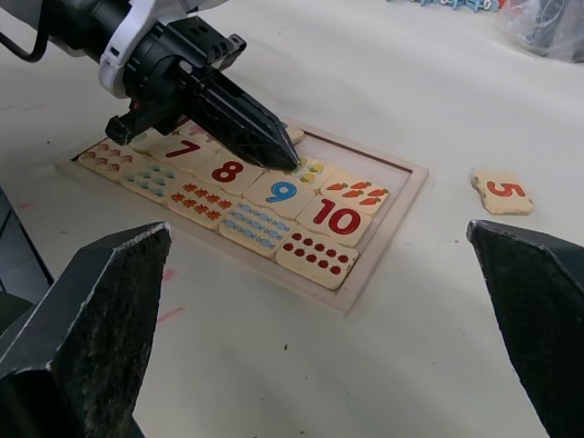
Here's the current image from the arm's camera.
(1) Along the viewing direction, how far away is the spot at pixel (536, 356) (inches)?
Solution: Approx. 3.1in.
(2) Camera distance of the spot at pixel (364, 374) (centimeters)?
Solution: Approx. 18.1cm.
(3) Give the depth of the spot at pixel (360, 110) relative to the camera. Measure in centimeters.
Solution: Approx. 32.8cm.
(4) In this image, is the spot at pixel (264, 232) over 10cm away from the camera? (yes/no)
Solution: Yes.
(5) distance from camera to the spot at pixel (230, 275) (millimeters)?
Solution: Approx. 212mm.
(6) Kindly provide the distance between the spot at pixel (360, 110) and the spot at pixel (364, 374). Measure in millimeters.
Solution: Approx. 209mm.
